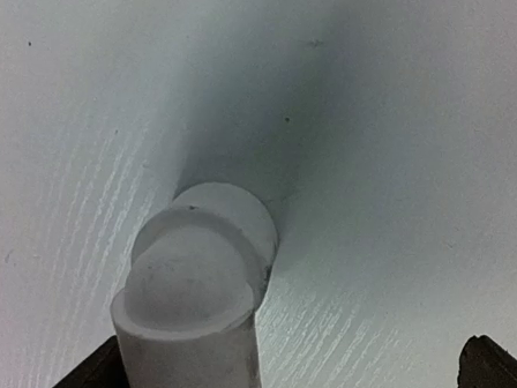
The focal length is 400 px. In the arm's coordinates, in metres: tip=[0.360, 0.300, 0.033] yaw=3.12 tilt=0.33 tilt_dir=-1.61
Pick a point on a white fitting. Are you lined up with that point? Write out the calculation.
White fitting: at (186, 305)
Spot straight below the gripper: (316, 301)
Error right in the image ≈ -0.027 m
Error up in the image ≈ 0.025 m
Image right, in the arm's axes = (cos(yaw), sin(yaw)) = (cos(3.12), sin(3.12)) = (-1.000, 0.022)
Image up, in the arm's axes = (-sin(yaw), cos(yaw)) = (-0.022, -1.000)
Move = error right · image right + error up · image up = -0.027 · (-1.000, 0.022) + 0.025 · (-0.022, -1.000) = (0.026, -0.026) m
New position = tip + move = (0.360, 0.300) + (0.026, -0.026) = (0.386, 0.274) m
Distance to move = √(0.026² + (-0.026)²) = 0.037 m
Lined up (within 0.02 m)? 0.037 ≥ 0.02, so no
